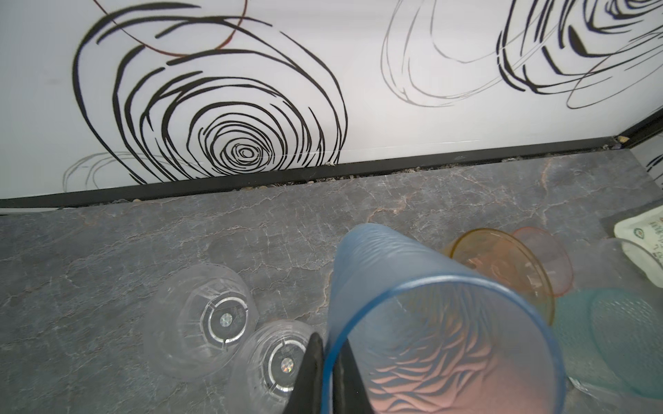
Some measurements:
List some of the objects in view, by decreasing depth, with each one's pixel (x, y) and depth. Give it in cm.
1. clear plastic cup: [197, 321]; 26.8 cm
2. clear plastic cup: [265, 372]; 25.6 cm

